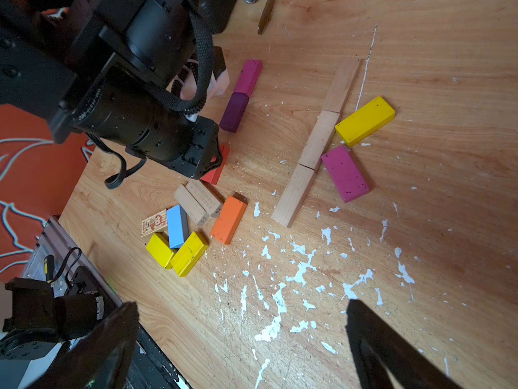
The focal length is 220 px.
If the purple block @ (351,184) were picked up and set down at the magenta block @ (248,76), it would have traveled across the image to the left.
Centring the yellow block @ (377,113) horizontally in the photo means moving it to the left.
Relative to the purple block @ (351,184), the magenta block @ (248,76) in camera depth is farther.
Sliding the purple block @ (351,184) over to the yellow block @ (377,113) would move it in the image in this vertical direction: up.
